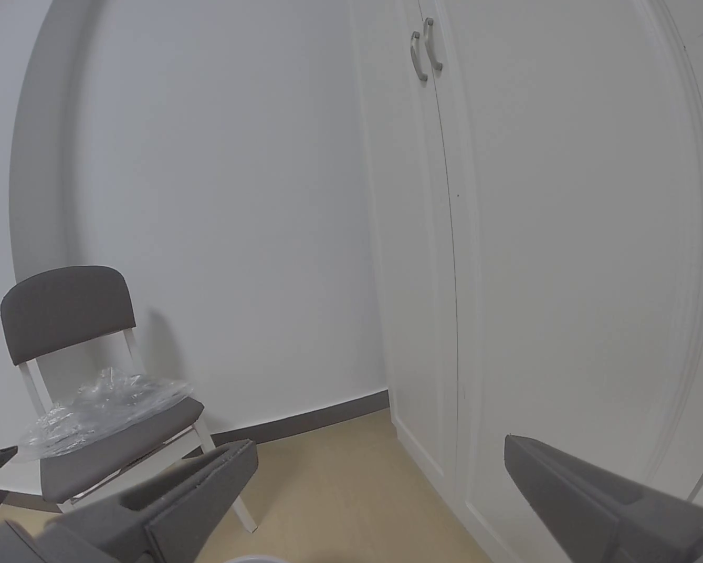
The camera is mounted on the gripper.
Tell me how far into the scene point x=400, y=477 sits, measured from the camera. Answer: About 28.5 in.
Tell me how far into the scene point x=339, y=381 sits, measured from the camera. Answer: About 41.1 in.
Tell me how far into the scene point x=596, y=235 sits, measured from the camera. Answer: About 7.9 in.
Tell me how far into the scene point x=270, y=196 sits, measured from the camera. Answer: About 35.7 in.
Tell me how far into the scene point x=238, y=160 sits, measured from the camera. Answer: About 34.0 in.
